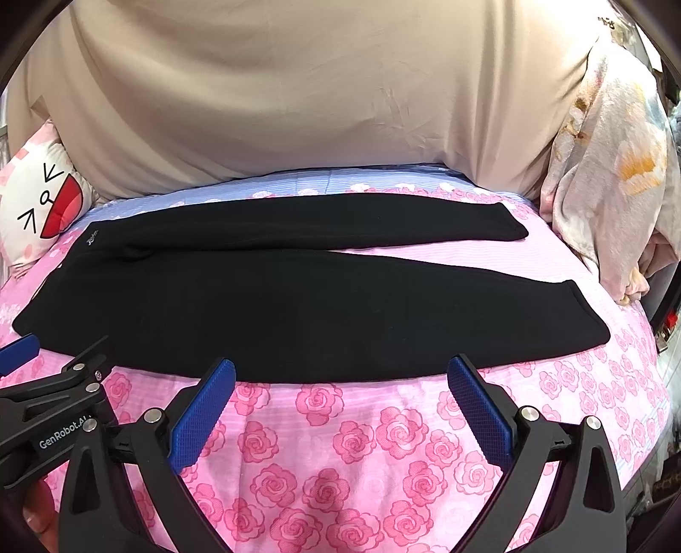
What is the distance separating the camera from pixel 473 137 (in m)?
0.45

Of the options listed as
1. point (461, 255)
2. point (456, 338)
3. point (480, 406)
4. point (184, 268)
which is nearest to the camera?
point (480, 406)

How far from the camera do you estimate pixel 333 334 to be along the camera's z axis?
22.6 centimetres

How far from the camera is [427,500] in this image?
0.12 metres

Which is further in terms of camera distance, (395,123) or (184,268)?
(395,123)

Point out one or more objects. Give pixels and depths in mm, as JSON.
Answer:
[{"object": "beige drape", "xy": [297, 93], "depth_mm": 353}]

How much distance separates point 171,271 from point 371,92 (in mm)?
425

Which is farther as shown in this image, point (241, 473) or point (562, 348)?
point (562, 348)

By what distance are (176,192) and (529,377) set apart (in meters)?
0.73

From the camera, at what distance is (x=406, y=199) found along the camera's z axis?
0.42 meters

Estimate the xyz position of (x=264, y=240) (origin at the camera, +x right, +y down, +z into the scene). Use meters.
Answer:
(-0.097, -0.058, 0.323)

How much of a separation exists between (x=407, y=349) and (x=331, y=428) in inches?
3.63

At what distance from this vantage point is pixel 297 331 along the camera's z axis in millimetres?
228

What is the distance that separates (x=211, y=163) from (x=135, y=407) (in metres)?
0.49

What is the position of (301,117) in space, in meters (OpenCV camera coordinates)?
(-0.069, -0.294, 0.389)

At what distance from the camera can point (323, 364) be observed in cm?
20.4

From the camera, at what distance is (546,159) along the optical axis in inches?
18.46

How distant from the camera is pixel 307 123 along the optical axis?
40.2 cm
